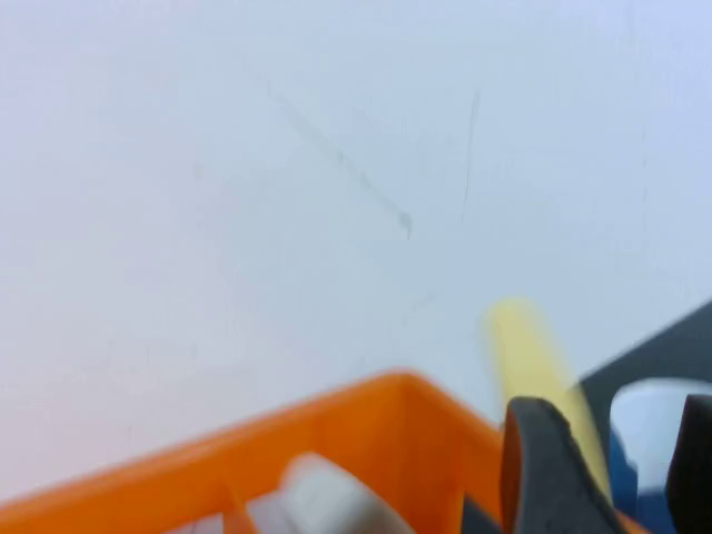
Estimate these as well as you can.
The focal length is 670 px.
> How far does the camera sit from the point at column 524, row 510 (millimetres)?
Approximately 76 millimetres.
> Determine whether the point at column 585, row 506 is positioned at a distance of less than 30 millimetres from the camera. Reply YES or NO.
NO.
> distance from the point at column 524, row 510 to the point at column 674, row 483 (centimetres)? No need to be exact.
That's roughly 5 centimetres.
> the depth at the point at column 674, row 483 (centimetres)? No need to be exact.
Roughly 11 centimetres from the viewpoint.
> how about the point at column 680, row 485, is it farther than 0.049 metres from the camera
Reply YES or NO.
YES.
